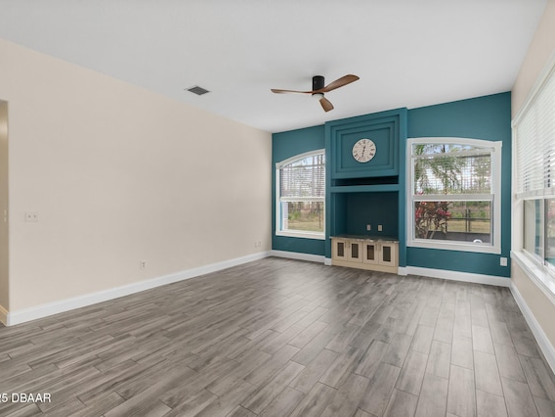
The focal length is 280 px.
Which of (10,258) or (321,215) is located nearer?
(10,258)

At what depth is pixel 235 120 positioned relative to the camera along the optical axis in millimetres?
5780

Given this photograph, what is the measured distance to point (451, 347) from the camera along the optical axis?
250 centimetres

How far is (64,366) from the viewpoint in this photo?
89.8 inches

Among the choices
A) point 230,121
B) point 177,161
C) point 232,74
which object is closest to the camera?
point 232,74

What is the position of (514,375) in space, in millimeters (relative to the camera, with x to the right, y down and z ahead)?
(1766, 1241, 2074)

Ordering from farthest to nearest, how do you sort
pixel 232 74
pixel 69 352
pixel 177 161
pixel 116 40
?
1. pixel 177 161
2. pixel 232 74
3. pixel 116 40
4. pixel 69 352

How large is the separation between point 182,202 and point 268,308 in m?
2.39

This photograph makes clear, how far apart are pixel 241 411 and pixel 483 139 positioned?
16.0ft

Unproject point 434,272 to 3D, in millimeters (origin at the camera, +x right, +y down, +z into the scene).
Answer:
(2665, 1086, 4759)

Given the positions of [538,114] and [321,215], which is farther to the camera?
[321,215]

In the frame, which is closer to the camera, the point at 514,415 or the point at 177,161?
the point at 514,415

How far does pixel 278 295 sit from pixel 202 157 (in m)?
2.78

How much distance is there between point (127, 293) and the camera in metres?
4.02

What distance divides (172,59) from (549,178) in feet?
13.3

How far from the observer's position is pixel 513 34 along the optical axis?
2.76 metres

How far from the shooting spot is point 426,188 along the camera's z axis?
4.94 metres

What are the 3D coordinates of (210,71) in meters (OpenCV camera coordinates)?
(-0.85, -1.74, 3.65)

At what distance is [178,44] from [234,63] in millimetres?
646

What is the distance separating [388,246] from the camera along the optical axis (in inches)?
199

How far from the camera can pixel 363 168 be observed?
5.42 meters

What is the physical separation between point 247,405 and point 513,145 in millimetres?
4684

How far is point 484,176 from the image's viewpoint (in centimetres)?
445
